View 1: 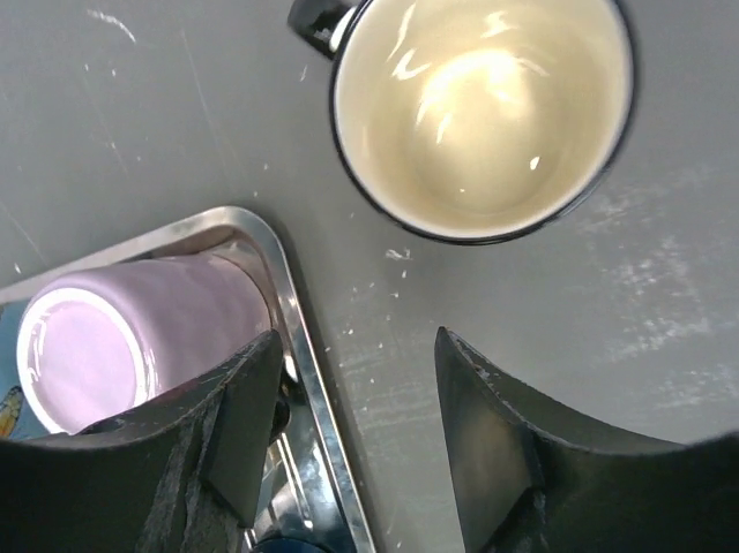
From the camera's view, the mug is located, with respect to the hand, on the left.
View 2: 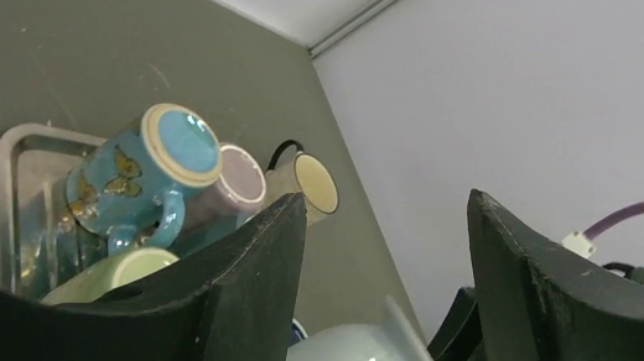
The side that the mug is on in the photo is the left.
